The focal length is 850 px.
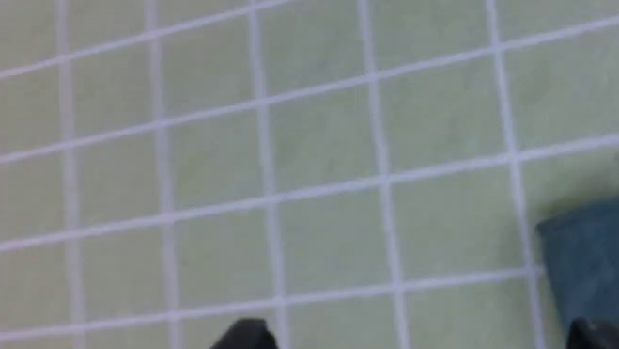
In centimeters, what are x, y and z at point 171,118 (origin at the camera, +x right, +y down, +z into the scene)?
(-5.5, -2.2, 34.9)

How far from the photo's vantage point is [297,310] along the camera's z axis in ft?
1.017

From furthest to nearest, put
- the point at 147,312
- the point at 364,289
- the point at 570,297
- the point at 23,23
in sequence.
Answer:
the point at 23,23, the point at 147,312, the point at 364,289, the point at 570,297

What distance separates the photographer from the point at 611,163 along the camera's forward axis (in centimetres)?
25.8

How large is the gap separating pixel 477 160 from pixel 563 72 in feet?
0.132

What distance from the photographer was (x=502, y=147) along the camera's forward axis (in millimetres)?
277

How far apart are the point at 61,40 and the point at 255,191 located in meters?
0.124

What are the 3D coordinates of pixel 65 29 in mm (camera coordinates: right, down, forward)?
(-106, -63, 385)

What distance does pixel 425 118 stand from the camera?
29.2 centimetres

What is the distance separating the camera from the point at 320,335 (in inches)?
11.97

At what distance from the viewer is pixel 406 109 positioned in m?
0.297

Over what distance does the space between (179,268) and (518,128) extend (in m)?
0.144

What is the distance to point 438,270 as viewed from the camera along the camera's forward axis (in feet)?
0.932

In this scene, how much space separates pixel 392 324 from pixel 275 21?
0.124 m

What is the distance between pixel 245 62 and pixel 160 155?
52 mm

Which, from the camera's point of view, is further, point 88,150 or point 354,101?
point 88,150

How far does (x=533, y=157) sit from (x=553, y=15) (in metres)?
0.048

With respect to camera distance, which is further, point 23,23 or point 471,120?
point 23,23

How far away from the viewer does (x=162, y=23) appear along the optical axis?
1.175 feet

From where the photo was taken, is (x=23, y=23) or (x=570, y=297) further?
(x=23, y=23)

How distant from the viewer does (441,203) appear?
286 millimetres

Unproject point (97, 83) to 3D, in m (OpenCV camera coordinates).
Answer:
(-0.089, -0.039, 0.372)

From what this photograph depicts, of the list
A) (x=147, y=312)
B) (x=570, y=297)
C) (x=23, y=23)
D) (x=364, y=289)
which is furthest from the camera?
(x=23, y=23)
